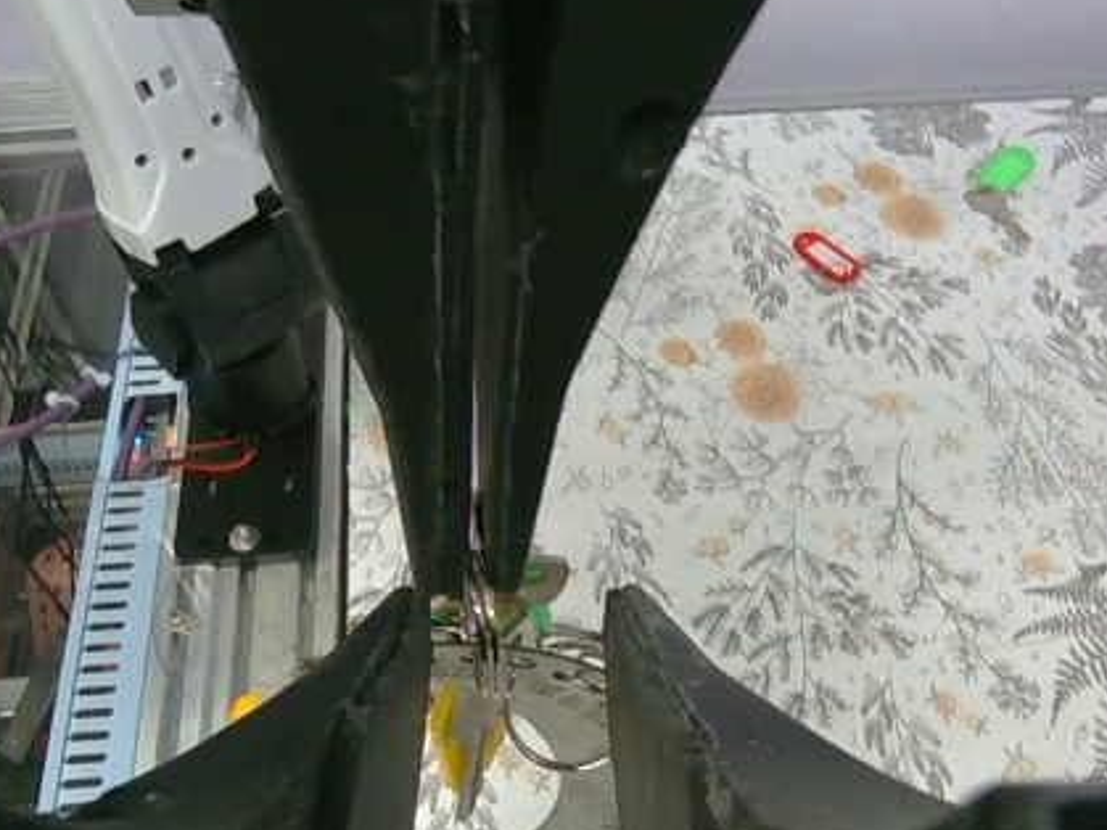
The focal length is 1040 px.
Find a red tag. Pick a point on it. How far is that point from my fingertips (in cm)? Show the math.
Where the fingertips would meet: at (519, 606), depth ≈ 14.9 cm
Red tag: at (817, 252), depth ≈ 63.8 cm
Ahead = object depth − fingertip depth = 63.8 − 14.9 = 48.9 cm
Right of the fingertips ≈ 18.2 cm
Down from the fingertips ≈ -15.7 cm
Total distance = √(ahead² + right² + down²) = √(48.9² + 18.2² + (-15.7)²) = 54.5 cm
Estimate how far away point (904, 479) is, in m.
0.546
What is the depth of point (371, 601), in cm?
50.6
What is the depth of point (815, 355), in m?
0.593
